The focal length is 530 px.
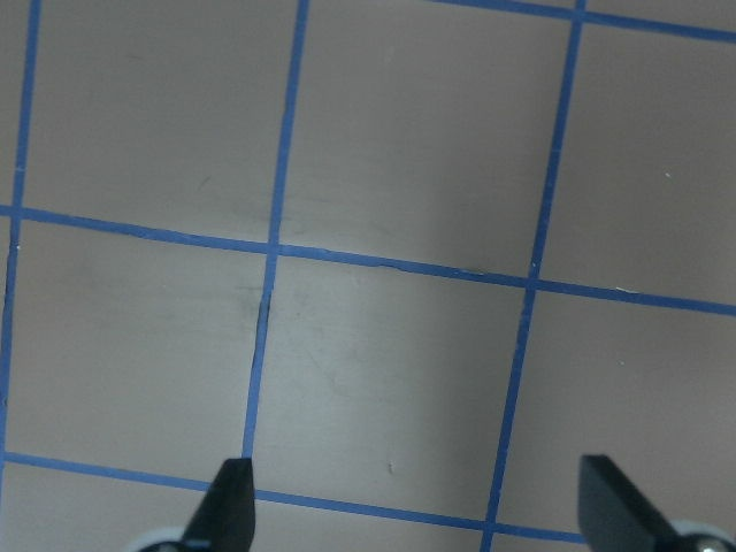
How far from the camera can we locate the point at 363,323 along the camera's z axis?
1.622 feet

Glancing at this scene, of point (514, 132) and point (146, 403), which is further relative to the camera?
point (146, 403)

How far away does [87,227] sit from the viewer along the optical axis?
49.1 centimetres

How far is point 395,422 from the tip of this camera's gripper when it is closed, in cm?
35.2

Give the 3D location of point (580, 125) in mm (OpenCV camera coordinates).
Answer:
(184, -133, 473)

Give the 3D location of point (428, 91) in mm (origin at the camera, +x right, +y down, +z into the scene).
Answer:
(49, -163, 473)

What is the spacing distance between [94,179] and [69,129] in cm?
5.0

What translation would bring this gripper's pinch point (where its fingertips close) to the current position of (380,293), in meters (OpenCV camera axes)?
(-0.005, -0.041, 0.331)

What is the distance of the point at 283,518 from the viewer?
51.5cm

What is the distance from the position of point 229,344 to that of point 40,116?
269mm

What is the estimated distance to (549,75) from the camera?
0.469 meters

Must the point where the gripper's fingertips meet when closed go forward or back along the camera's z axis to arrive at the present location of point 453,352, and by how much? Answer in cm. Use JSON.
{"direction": "forward", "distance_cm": 33.5}

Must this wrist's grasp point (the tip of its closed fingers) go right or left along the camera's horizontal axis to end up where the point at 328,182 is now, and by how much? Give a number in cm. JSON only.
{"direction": "left", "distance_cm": 5.2}

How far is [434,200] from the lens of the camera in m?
0.482

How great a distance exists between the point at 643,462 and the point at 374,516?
26.1 cm

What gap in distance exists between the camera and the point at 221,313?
1.628ft

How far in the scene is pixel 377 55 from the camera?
0.471 metres

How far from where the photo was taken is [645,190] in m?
0.477

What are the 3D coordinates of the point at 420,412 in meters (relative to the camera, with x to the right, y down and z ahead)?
(0.045, 0.129, 0.501)

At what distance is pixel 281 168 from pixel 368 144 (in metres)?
0.082

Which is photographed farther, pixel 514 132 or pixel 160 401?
pixel 160 401

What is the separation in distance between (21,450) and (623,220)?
61.0 cm

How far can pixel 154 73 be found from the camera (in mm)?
476

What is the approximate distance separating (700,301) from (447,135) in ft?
0.909
